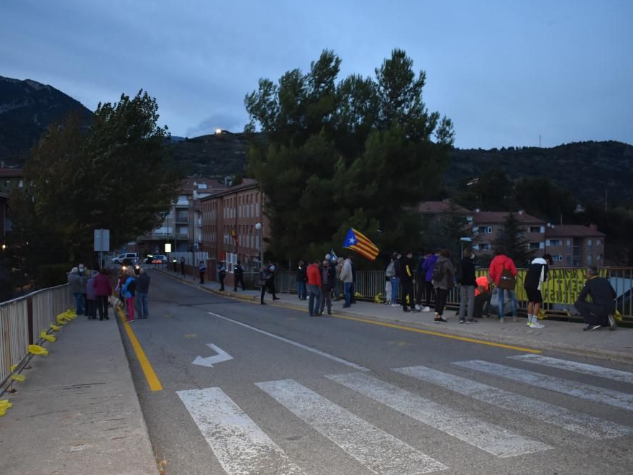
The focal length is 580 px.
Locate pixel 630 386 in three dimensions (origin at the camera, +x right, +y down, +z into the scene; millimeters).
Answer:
(3972, 1888, 7377)

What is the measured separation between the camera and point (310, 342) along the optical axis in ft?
39.2

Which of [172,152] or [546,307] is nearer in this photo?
[546,307]

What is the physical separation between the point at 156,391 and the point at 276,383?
1615mm

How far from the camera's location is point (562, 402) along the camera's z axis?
6643mm

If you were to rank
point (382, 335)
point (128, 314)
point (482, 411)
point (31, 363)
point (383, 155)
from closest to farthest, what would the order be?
1. point (482, 411)
2. point (31, 363)
3. point (382, 335)
4. point (128, 314)
5. point (383, 155)

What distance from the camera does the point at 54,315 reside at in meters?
16.0

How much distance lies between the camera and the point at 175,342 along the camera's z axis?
1284 cm

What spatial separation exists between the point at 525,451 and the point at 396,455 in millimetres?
1118

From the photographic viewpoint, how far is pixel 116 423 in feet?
19.5

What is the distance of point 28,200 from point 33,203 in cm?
36

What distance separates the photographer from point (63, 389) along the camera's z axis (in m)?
7.67

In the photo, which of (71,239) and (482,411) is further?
(71,239)

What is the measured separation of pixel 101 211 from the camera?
3316 cm

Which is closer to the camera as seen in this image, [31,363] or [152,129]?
[31,363]

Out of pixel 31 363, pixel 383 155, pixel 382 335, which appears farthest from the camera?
pixel 383 155

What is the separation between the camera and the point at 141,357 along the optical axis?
35.5 ft

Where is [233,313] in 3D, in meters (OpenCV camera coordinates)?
(-3.03, 2.77, 21.12)

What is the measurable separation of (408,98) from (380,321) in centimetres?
2334

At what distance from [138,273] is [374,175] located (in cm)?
1517

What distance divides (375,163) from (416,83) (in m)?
7.76

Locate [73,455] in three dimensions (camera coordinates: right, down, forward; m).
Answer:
(-2.11, 1.89, 5.01)

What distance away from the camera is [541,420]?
19.5 feet
